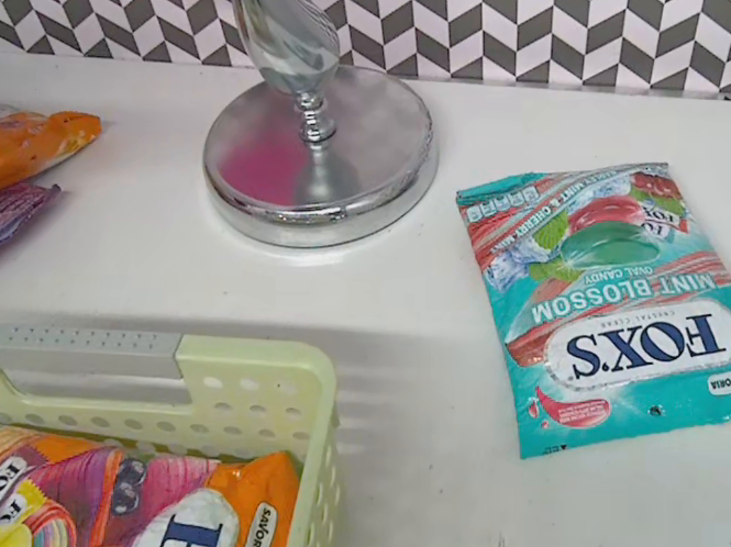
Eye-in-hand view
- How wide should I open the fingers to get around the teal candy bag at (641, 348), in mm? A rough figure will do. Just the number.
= 130
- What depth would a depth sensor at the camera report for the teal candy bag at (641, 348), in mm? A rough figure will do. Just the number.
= 372
